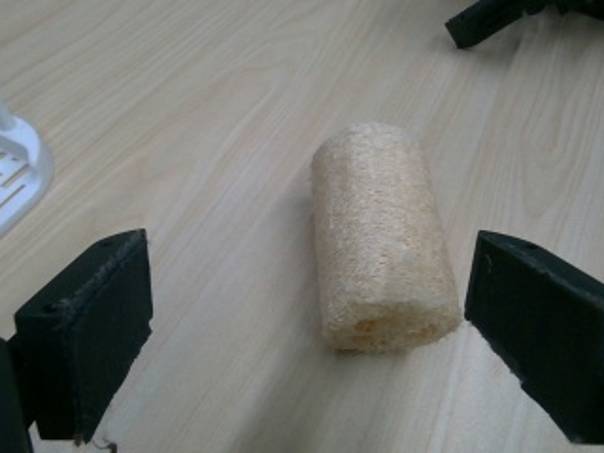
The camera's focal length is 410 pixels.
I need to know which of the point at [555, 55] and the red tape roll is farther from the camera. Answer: Not in this picture.
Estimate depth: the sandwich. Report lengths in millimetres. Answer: Not in the image.
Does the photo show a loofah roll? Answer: Yes.
